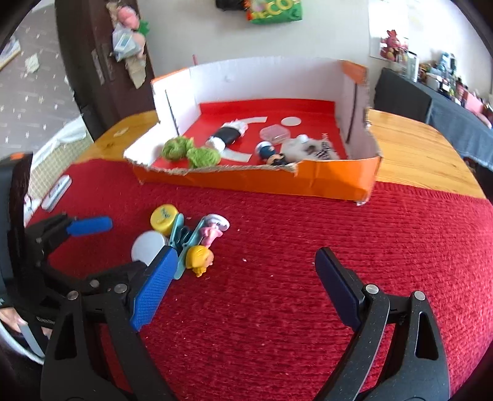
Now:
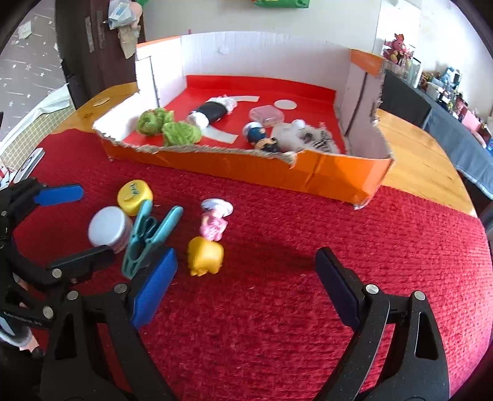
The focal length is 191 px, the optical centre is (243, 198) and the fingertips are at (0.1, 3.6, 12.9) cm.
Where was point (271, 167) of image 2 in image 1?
[279, 178]
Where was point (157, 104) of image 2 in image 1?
[177, 132]
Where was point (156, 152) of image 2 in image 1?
[185, 174]
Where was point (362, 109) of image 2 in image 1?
[357, 116]
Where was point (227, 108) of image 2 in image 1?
[240, 131]
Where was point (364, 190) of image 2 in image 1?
[361, 187]
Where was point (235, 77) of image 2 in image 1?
[243, 101]
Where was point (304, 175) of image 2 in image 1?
[307, 182]
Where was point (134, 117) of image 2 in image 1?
[158, 145]
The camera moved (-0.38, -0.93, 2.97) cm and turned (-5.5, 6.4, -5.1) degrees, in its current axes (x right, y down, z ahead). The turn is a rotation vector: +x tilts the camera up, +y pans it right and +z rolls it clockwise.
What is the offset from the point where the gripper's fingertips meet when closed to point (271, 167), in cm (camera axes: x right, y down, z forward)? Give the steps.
Match in image 1: (279, 178)
Lens distortion: small
Without the rotation = (279, 178) rotated by (5.5, -6.4, 5.1) degrees = (260, 162)
Shift in x = 260 − 271 = -11 px
Pixels from centre = 260 − 243 = 17 px
Depth = (focal length × move right − pixels from centre × move ahead) ÷ shift = (191 × (-0.38) − 17 × 2.97) ÷ (-11) = (-72.58 − 50.49) ÷ (-11) = -123.07 ÷ (-11) = 11.2 cm
Right of the camera = (x − centre x) × depth ÷ focal length = (271 − 243) × 11.2 ÷ 191 = 1.6 cm
Down from the camera = (y − centre y) × depth ÷ focal length = (167 − 198) × 11.2 ÷ 191 = -1.8 cm
From the fingertips = (right, down, depth) − fingertips = (1.6, -1.8, 11.2) − (0.1, 3.6, 12.9) = (1.5, -5.4, -1.7) cm
Between the fingers? no
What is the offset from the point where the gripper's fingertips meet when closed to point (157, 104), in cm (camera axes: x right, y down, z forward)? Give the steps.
Match in image 1: (177, 132)
Lens distortion: too large to triangulate
Depth ≈ 24.1 cm
Right of the camera ≈ -13.0 cm
Down from the camera ≈ -14.1 cm
From the fingertips = (right, down, depth) − fingertips = (-13.0, -14.1, 24.1) − (0.1, 3.6, 12.9) = (-13.1, -17.7, 11.2) cm
Between the fingers? no
